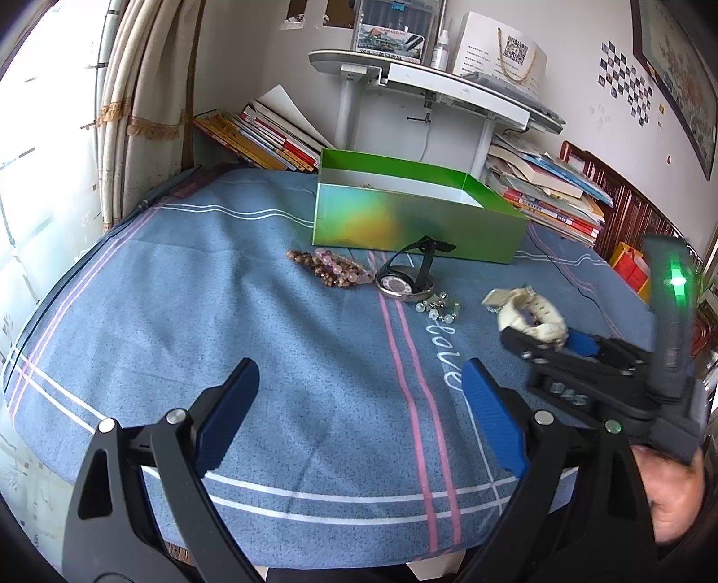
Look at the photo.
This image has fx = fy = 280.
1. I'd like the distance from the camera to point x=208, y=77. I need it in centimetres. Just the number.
39.6
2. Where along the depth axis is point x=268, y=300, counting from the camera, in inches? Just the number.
8.7
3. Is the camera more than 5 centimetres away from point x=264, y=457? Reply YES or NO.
YES
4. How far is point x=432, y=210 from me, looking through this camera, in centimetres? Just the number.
29.0
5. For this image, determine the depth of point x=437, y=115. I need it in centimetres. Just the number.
57.8
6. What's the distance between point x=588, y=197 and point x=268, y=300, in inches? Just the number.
29.6
